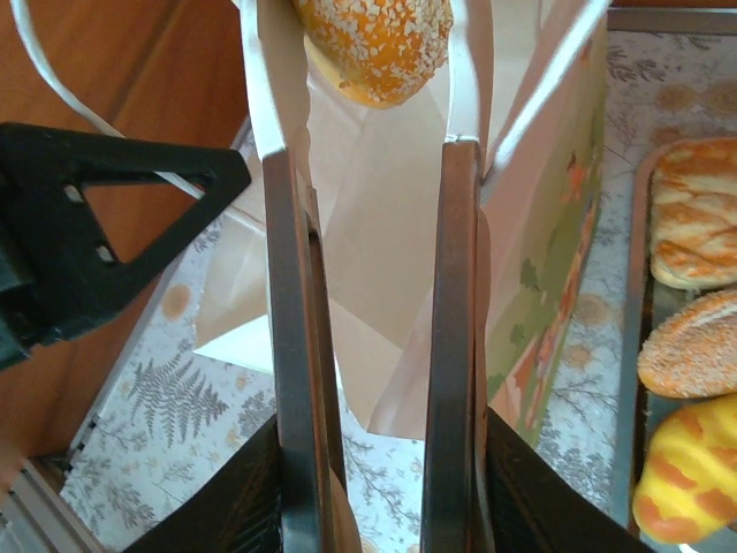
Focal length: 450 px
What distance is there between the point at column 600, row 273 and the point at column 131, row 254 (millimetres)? approx. 561 mm
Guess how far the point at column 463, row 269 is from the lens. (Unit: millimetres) approx. 83 mm
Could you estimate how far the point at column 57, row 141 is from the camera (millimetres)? approx. 141 mm
